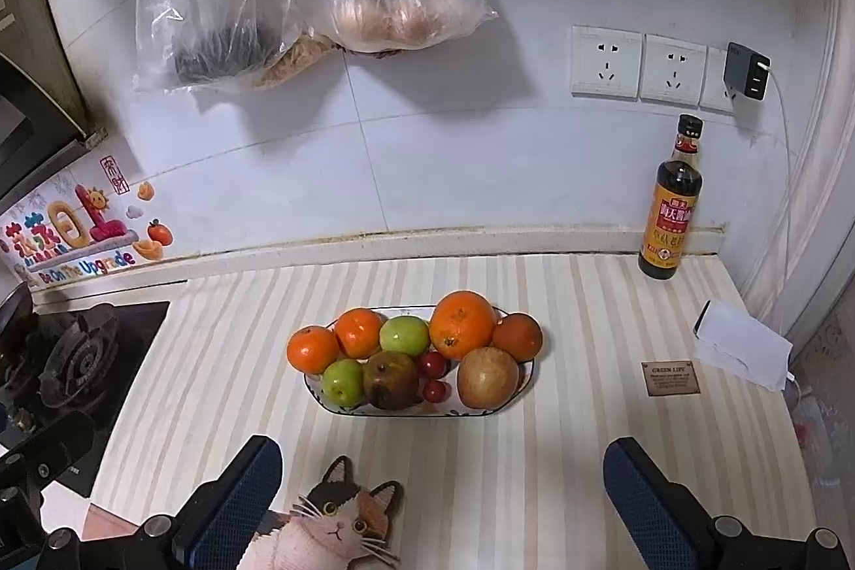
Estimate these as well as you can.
Q: How wide is the brown pear-like fruit near [487, 376] where the fingers would close on it? Answer in a sentence.
A: The breadth of the brown pear-like fruit near [487, 376] is about 2.6 in.
Q: Distance, the largest near [463, 325] to the brown pear-like fruit near [487, 376]? Answer in a sentence.
A: The distance from the largest near [463, 325] to the brown pear-like fruit near [487, 376] is 2.7 in.
Q: Tell me the distance between the camera and the brown pear-like fruit near [487, 376]. Answer in a sentence.
A: The distance from the camera to the brown pear-like fruit near [487, 376] is 15.5 in.
